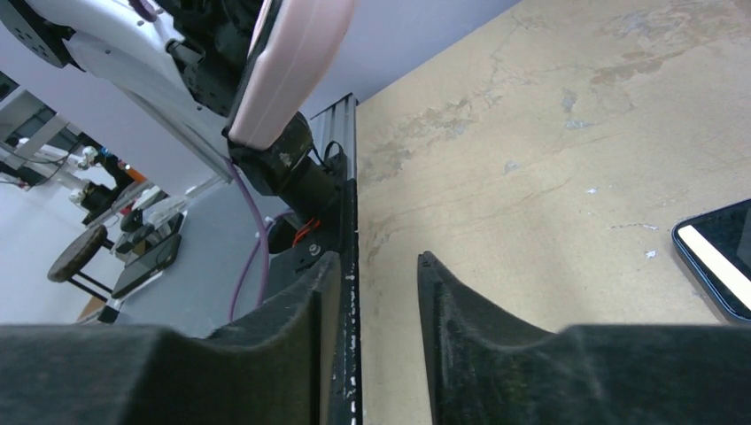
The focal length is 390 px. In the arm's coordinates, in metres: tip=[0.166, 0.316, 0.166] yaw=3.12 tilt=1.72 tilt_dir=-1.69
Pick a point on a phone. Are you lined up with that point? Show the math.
Phone: at (713, 235)
Spot straight below the gripper: (517, 402)
Offset right in the picture ≈ 0.141 m
Offset up in the picture ≈ 0.059 m
Picture right, in the arm's axes = (cos(yaw), sin(yaw)) = (cos(3.12), sin(3.12)) = (-1.000, 0.022)
Picture up, in the arm's axes = (-sin(yaw), cos(yaw)) = (-0.022, -1.000)
Move = offset right · picture right + offset up · picture up = 0.141 · (-1.000, 0.022) + 0.059 · (-0.022, -1.000) = (-0.142, -0.056) m
New position = tip + move = (0.166, 0.316) + (-0.142, -0.056) = (0.024, 0.260) m
Length of the move = √((-0.142)² + (-0.056)²) = 0.153 m
Lined up (within 0.02 m)? 0.153 ≥ 0.02, so no
